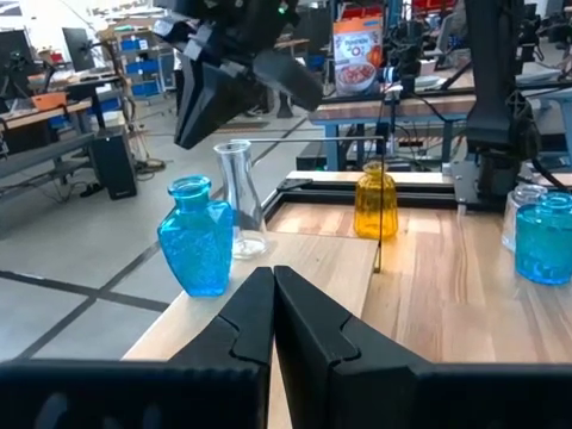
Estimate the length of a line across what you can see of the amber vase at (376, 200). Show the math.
True size ≈ 5.8 cm
Endpoints: (355, 200), (396, 200)
Size in pixels = 396 - 355 = 41 px
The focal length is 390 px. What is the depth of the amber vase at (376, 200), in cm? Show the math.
Depth = focal length · true size / size in pixels = 390 · 5.8 / 41 = 55.2 cm
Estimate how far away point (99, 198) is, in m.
3.546
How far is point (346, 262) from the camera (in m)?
0.461
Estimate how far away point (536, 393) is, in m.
0.036
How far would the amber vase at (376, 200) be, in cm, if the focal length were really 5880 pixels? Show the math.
Depth = focal length · true size / size in pixels = 5880 · 5.8 / 41 = 831.8 cm
